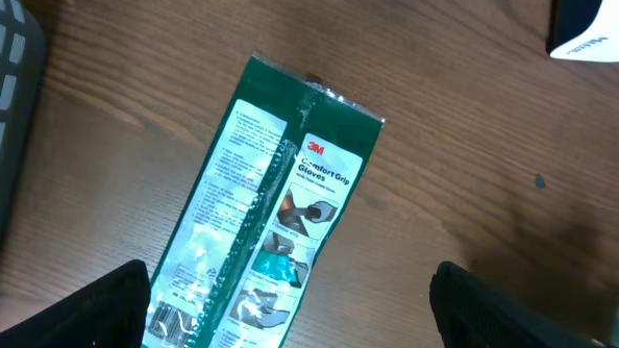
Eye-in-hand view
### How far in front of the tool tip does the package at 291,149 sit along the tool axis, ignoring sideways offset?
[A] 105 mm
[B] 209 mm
B

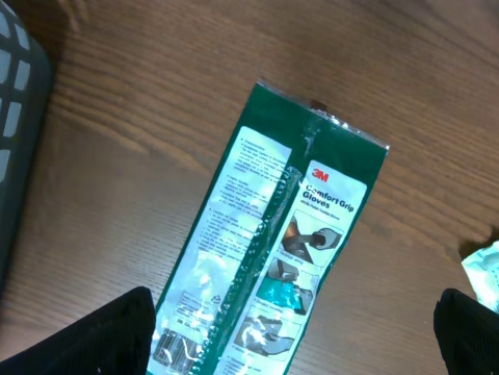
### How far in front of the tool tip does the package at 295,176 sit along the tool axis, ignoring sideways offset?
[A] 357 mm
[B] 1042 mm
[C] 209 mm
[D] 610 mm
C

